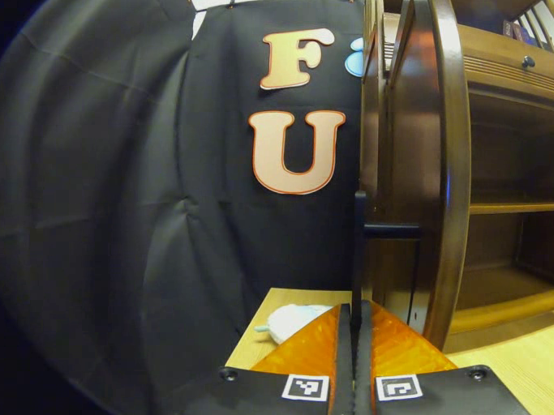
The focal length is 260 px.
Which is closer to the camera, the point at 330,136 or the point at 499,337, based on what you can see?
the point at 499,337

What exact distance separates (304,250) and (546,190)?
0.886 meters

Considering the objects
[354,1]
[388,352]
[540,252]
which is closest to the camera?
[388,352]

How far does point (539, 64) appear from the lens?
22.7 cm

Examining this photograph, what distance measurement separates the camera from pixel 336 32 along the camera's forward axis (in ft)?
2.677

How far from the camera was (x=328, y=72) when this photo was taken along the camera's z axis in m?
0.833

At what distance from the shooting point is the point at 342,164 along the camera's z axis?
2.877ft

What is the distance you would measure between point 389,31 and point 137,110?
746 millimetres

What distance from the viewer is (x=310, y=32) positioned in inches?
32.79

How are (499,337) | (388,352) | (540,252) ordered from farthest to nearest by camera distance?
(540,252) > (499,337) > (388,352)

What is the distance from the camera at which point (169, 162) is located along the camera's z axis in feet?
2.760

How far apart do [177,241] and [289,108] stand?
2.178ft

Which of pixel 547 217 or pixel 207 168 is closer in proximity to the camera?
pixel 547 217

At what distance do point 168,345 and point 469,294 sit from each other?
37.65 inches

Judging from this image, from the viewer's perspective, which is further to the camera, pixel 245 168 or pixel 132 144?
pixel 245 168

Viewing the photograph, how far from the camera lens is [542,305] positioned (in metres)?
0.326

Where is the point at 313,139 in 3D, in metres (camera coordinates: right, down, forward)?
(0.122, -0.270, 0.878)

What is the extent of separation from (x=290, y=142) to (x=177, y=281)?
27.04 inches

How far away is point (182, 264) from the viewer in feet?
2.841

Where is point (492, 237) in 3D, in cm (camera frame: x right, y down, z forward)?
(69.6, 13.7, 63.6)

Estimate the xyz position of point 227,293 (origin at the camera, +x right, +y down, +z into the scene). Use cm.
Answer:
(-22.4, 40.2, 102.2)

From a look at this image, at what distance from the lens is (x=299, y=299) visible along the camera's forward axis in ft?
2.757

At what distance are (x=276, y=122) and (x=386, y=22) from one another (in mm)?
600
